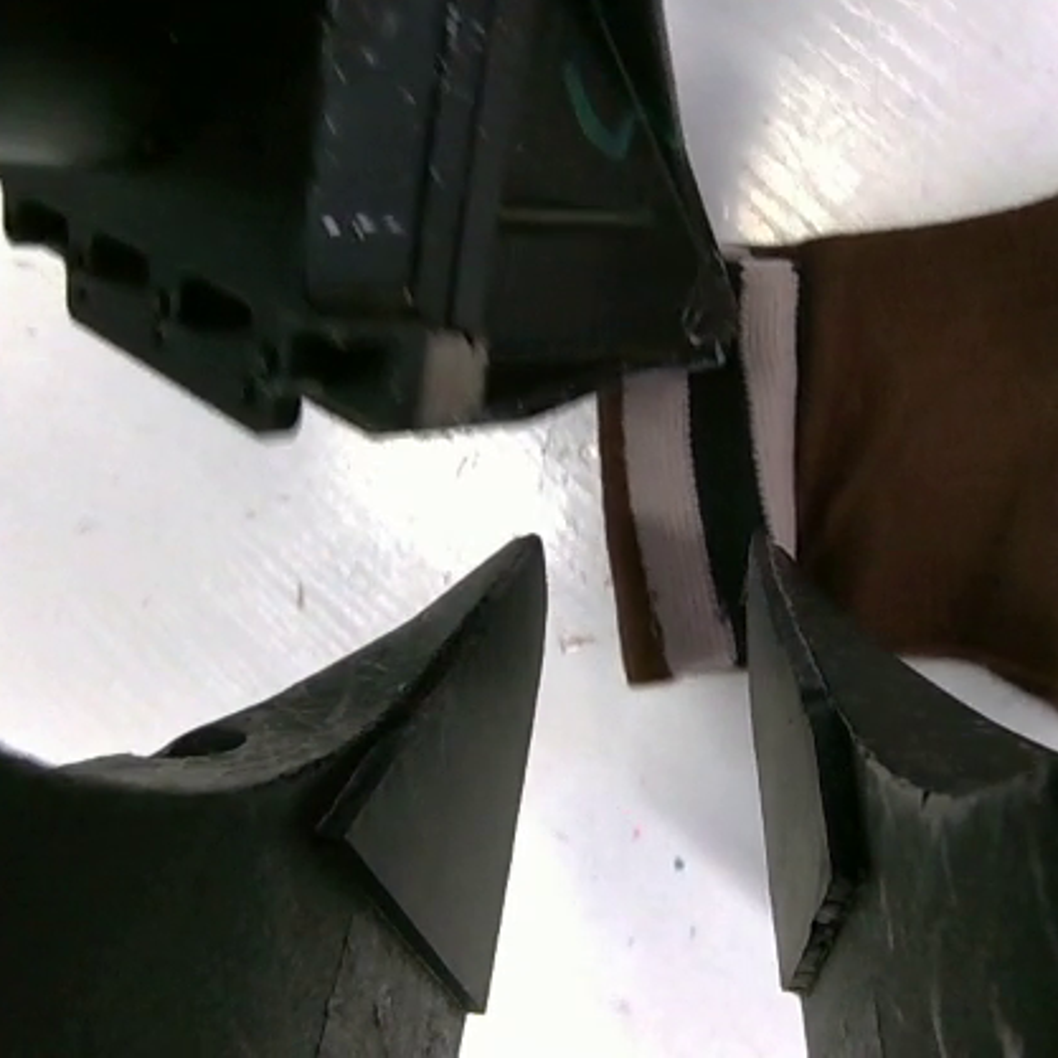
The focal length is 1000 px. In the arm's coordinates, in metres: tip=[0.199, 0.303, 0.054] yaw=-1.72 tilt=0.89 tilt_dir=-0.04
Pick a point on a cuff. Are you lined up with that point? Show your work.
Cuff: at (683, 529)
Where the gripper would land if it went straight down: (676, 546)
Error right in the image ≈ 0.002 m
Error up in the image ≈ 0.003 m
Image right, in the arm's axes = (cos(yaw), sin(yaw)) = (cos(-1.72), sin(-1.72)) = (-0.149, -0.989)
Image up, in the arm's axes = (-sin(yaw), cos(yaw)) = (0.989, -0.149)
Move = error right × image right + error up × image up = 0.002 × (-0.149, -0.989) + 0.003 × (0.989, -0.149) = (0.003, -0.002) m
Target = tip + move = (0.199, 0.303) + (0.003, -0.002) = (0.202, 0.301) m
Distance to move = √(0.003² + (-0.002)²) = 0.004 m
Lined up (within 0.02 m)? 0.004 < 0.02, so yes
